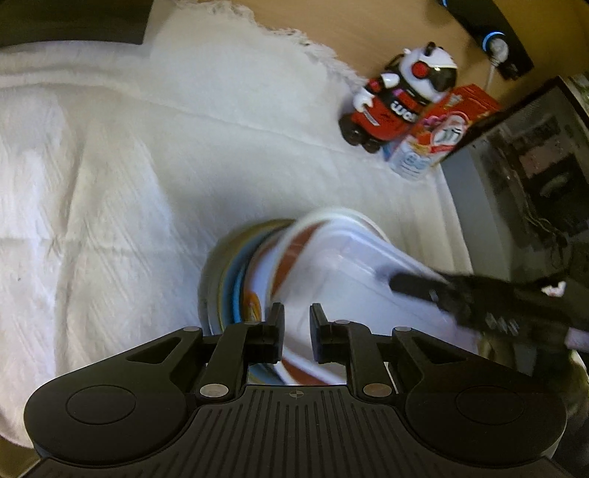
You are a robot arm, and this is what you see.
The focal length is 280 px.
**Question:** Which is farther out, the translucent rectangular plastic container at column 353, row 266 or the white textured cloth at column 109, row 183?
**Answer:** white textured cloth

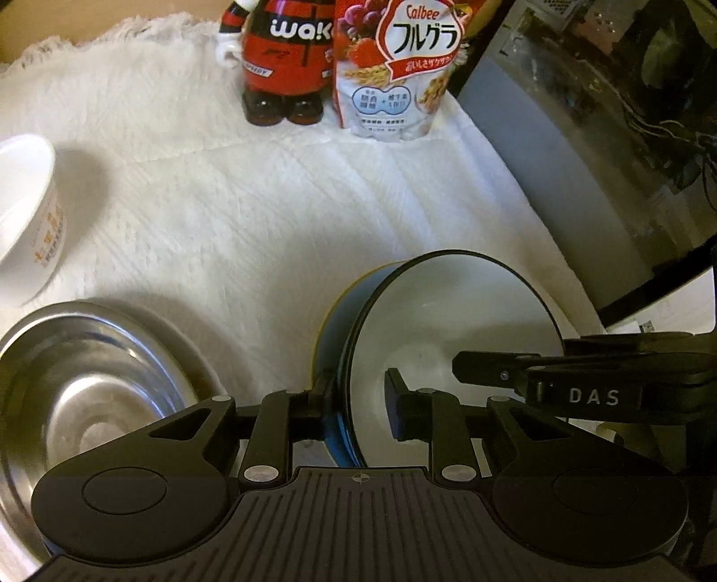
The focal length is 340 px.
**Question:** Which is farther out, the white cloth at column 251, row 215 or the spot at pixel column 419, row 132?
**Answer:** spot at pixel column 419, row 132

